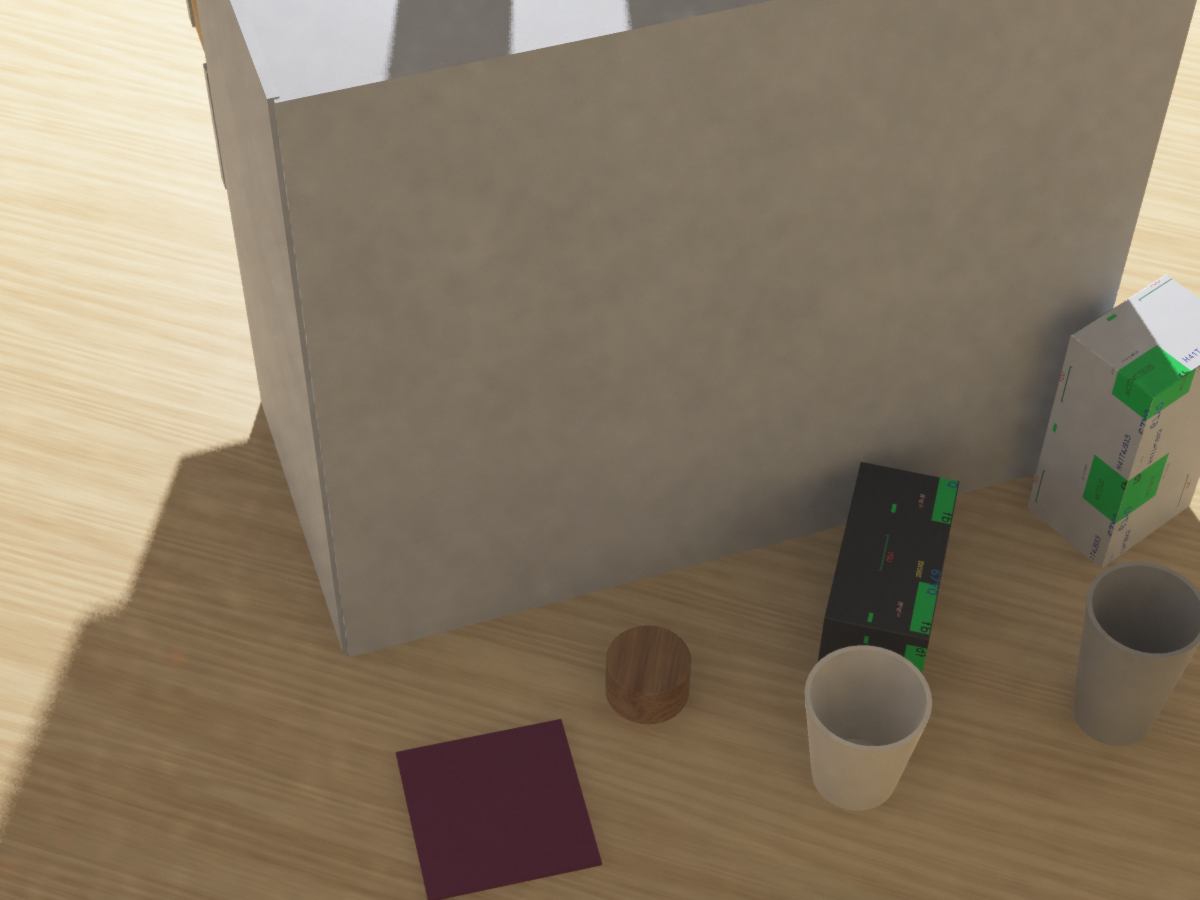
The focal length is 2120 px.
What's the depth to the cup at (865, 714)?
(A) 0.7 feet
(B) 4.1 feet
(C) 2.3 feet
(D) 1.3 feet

B

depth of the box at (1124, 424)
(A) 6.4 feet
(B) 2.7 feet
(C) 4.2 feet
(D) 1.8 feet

C

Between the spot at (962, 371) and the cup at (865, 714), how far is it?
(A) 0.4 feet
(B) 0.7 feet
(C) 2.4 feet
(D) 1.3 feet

B

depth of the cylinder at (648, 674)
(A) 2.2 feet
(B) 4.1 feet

B

